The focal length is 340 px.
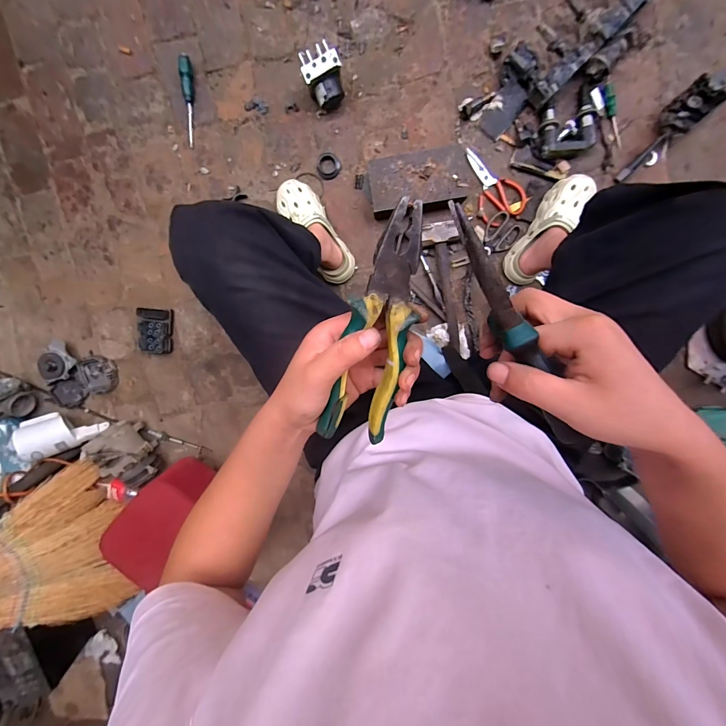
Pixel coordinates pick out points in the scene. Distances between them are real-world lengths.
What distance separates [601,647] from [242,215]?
501 millimetres

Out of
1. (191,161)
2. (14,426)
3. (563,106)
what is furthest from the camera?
(14,426)

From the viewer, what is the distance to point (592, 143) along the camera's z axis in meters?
0.743

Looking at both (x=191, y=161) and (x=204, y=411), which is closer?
(x=191, y=161)

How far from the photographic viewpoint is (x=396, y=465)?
358 mm

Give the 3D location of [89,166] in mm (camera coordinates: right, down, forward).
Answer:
(-698, -502, 874)

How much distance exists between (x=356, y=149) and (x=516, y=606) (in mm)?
925

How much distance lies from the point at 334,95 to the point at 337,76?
0.035 metres

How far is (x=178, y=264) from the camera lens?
43.9 centimetres

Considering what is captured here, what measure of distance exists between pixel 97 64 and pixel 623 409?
4.167 feet

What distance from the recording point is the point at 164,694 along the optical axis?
19.0 centimetres

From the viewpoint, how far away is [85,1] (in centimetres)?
81.5

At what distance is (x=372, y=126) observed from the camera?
0.827m

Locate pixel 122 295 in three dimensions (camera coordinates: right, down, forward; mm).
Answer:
(-652, -183, 929)

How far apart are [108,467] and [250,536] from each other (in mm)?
813

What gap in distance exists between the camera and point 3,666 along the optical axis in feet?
2.932

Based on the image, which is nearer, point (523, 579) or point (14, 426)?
point (523, 579)

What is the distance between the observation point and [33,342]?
0.961 metres

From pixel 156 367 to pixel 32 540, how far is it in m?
0.520

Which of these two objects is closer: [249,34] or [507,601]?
[507,601]

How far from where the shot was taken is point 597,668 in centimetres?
16.4

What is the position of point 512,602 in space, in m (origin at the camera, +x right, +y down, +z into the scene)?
(0.085, 0.135, 0.193)

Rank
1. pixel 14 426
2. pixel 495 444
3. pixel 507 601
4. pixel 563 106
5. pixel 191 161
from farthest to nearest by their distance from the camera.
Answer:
pixel 14 426 → pixel 191 161 → pixel 563 106 → pixel 495 444 → pixel 507 601
